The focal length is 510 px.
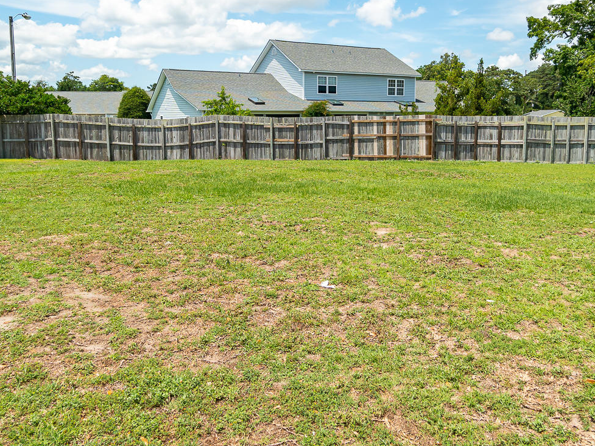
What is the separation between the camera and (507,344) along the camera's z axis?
13.0 feet

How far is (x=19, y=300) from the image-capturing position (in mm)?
4961

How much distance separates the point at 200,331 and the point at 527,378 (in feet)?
8.17

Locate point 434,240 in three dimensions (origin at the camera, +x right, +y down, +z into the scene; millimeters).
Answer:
(1847, 215, 6770)

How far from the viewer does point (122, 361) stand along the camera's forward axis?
3.86m

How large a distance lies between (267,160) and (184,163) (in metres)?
3.40

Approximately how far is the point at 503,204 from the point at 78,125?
18.8 metres

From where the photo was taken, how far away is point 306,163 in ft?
58.1

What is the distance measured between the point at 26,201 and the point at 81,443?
25.8 feet

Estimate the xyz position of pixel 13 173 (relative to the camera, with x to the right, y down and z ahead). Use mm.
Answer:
(-7730, -1431, 14743)

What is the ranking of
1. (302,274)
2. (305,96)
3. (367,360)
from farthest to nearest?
(305,96)
(302,274)
(367,360)

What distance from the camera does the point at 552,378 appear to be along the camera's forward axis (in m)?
3.51

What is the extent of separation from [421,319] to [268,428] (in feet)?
6.02

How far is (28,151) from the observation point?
23376 millimetres

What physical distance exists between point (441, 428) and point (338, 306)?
1787 millimetres

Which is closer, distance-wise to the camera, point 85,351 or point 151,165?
point 85,351

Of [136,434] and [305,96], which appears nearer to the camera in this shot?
[136,434]

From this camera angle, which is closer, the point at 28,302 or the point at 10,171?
the point at 28,302

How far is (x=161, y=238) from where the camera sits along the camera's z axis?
708 centimetres

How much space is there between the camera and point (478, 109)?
30927 mm

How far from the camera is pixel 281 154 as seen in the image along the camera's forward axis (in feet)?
68.6

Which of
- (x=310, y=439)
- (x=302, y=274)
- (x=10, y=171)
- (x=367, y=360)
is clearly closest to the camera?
(x=310, y=439)

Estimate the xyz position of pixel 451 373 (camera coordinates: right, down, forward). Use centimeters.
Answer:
(108, 103, 358)
